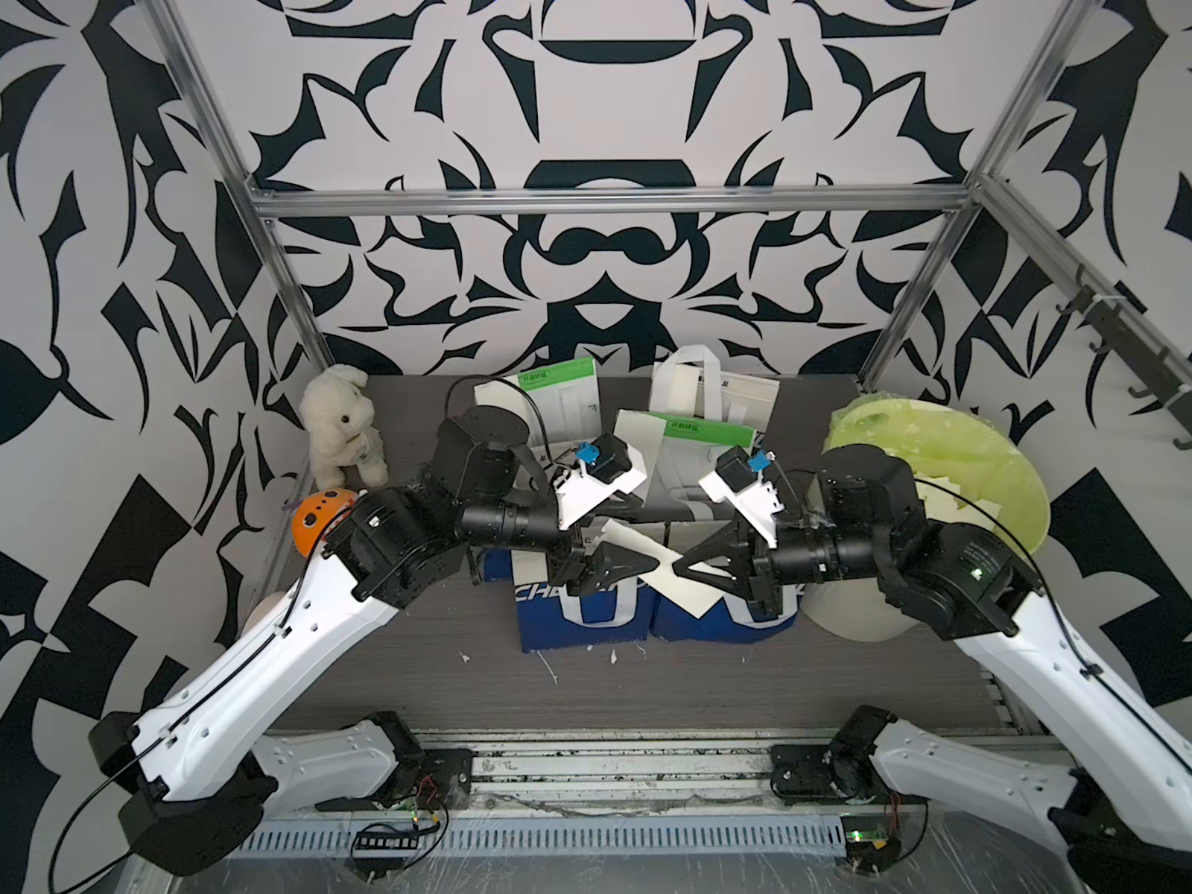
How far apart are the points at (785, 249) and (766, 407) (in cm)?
36.8
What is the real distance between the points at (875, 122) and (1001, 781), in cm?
89.2
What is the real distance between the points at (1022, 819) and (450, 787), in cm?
62.0
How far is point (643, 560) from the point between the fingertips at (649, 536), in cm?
4.9
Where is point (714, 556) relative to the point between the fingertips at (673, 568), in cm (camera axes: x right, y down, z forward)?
3.4, -2.0, -3.5
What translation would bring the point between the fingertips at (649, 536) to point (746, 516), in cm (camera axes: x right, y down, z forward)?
8.2, -2.8, -5.2
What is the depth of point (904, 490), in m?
0.45
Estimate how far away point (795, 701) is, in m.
0.82
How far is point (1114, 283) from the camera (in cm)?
71.6
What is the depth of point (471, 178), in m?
0.95
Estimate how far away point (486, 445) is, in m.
0.43
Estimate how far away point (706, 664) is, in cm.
85.4
